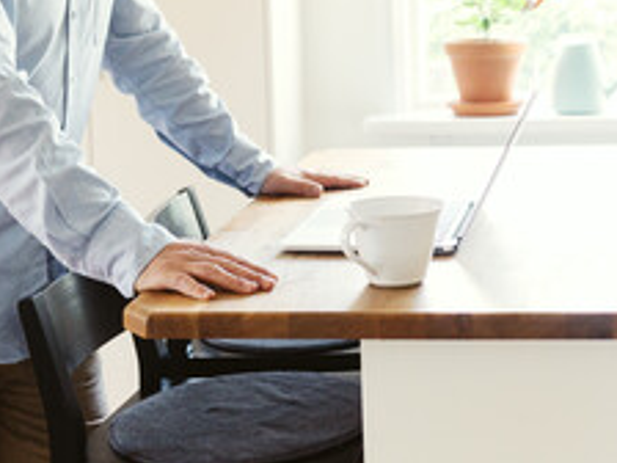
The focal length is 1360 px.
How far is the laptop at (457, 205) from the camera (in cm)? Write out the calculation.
Edge pixels: (280, 248), (528, 119)
Physical size ≈ 36.0 cm
Size in pixels = √((528 − 280)² + (248 − 119)²) = 280 px
Distance from the camera = focal length × physical size / size in pixels = 1360 × 36.0 / 280 = 174.9 cm
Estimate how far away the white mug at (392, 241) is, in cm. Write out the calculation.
Edge pixels: (342, 241), (436, 241)
Physical size ≈ 10.2 cm
Size in pixels = 436 − 342 = 94 px
Distance from the camera = focal length × physical size / size in pixels = 1360 × 10.2 / 94 = 147.6 cm
